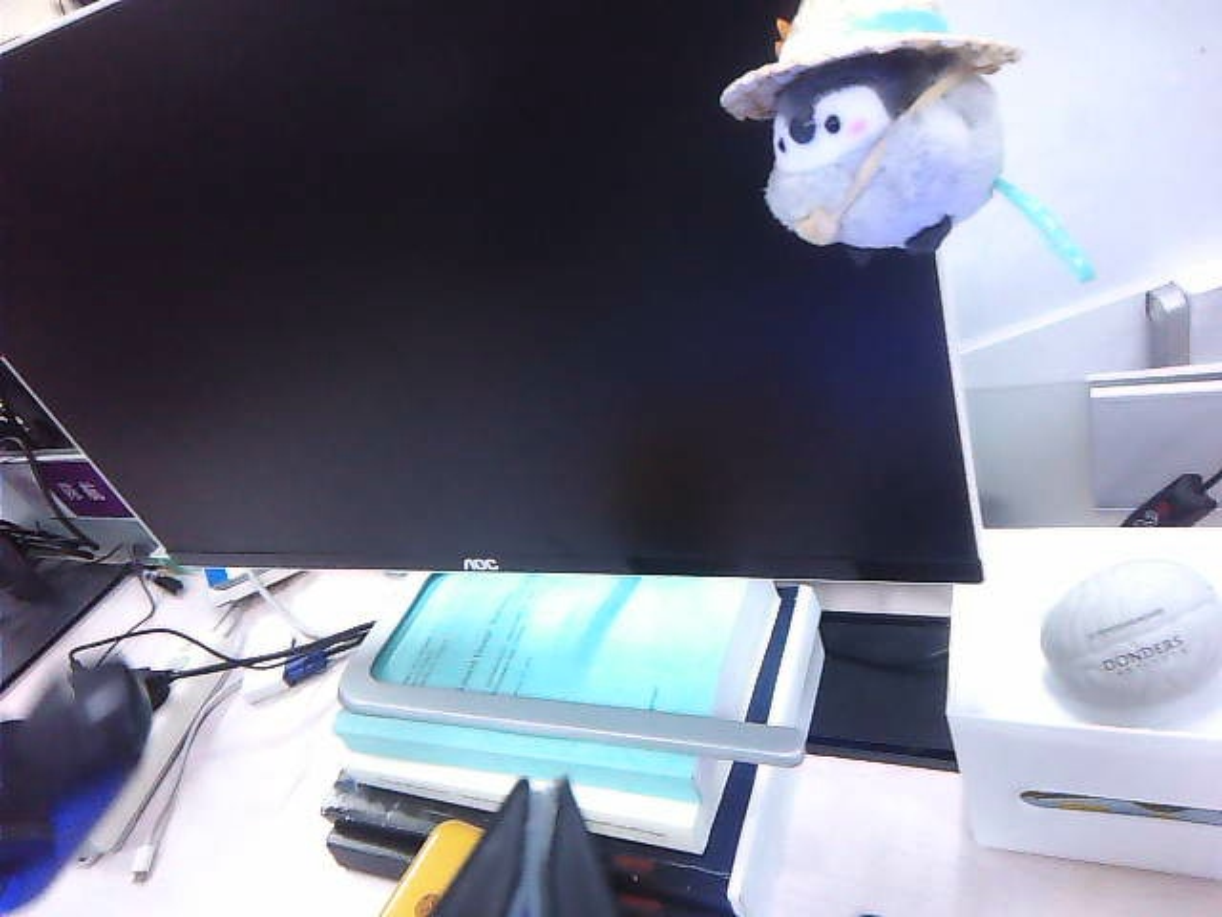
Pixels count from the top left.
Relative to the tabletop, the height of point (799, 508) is 22.8 cm.
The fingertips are 41.3 cm off the tabletop.
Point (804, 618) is 4.3 cm above the tabletop.
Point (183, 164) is 43.3 cm above the tabletop.
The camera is 49.3 cm above the tabletop.
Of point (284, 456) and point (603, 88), point (603, 88) is higher.
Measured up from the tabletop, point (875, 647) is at 0.0 cm.
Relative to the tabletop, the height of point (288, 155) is 42.6 cm.
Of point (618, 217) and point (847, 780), point (847, 780) is lower.
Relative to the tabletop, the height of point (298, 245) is 39.0 cm.
